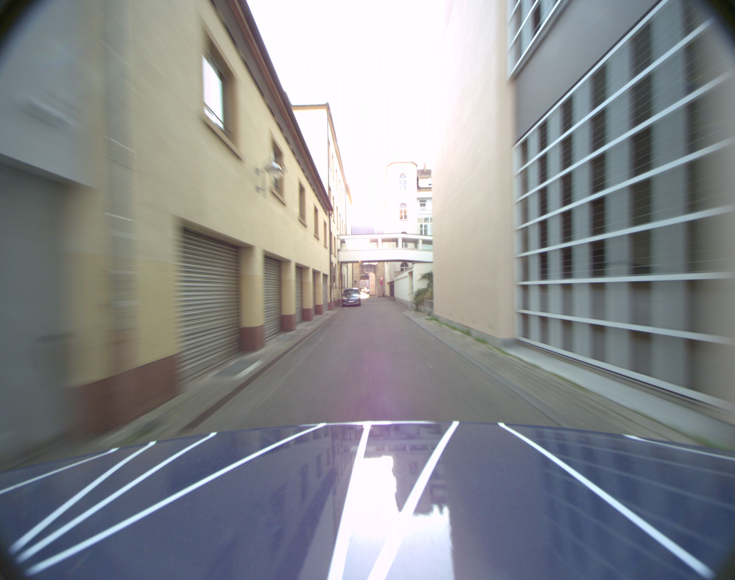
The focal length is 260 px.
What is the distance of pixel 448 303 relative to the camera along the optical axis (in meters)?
9.44

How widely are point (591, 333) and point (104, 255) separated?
6.37 meters

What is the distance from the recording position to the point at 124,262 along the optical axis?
3.25 metres

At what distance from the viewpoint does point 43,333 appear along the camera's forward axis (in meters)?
2.58

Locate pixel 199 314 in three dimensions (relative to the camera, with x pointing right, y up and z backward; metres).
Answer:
(-3.51, -0.45, -5.35)

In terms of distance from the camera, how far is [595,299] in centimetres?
375

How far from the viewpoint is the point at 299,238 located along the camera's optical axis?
11634 mm

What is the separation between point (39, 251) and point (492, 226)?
7.09 metres

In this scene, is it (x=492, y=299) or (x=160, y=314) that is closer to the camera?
(x=160, y=314)

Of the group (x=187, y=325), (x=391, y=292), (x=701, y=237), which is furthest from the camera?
(x=391, y=292)

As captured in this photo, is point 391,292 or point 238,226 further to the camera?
point 391,292

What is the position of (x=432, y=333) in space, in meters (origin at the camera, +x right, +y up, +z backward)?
(2.28, -1.45, -9.24)

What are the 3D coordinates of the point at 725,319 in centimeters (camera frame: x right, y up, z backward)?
(285, -21, -207)

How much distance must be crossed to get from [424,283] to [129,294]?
14.9 meters

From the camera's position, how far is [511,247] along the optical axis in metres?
5.65

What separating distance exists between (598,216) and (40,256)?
22.8 metres

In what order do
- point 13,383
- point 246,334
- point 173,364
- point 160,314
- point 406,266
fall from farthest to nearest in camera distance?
point 406,266
point 246,334
point 173,364
point 160,314
point 13,383

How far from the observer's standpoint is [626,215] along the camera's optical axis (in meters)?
3.26

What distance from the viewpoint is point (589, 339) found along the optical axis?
152 inches

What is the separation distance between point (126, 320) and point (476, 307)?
23.1 ft

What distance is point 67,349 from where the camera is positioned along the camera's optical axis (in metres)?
2.74

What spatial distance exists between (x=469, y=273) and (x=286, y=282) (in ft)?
22.3
